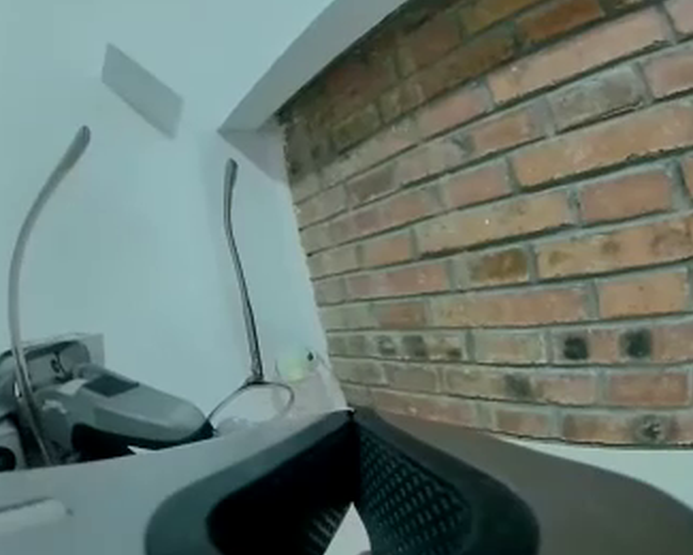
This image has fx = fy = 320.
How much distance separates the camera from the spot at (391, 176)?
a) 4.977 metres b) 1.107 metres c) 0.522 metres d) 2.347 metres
c) 0.522 metres
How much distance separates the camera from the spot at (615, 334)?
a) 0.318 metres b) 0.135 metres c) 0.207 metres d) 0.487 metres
a) 0.318 metres
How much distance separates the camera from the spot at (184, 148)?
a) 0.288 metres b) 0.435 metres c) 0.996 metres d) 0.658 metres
d) 0.658 metres
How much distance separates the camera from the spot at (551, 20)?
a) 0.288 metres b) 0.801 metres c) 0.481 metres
a) 0.288 metres
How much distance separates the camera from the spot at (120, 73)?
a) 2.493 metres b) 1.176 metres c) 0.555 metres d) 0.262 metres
c) 0.555 metres
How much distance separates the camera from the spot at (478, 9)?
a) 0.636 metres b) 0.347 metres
b) 0.347 metres
